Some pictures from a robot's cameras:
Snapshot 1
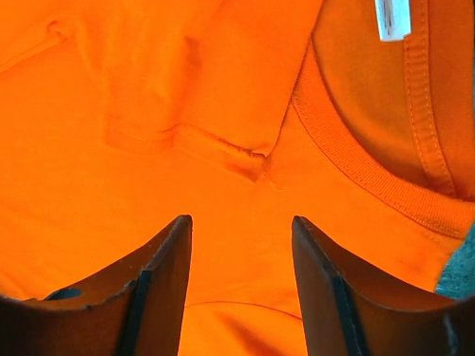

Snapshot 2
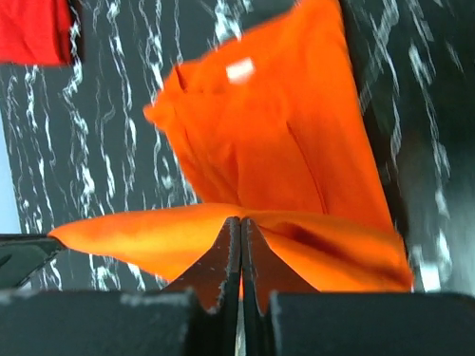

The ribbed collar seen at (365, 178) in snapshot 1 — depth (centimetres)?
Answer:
20.2cm
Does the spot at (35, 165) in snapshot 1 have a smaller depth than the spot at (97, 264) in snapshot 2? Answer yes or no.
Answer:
yes
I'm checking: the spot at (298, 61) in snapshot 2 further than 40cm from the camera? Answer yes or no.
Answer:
no
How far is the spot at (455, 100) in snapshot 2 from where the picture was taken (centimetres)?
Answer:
25.0cm
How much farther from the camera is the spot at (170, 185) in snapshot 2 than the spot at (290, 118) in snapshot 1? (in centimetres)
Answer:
22.1cm
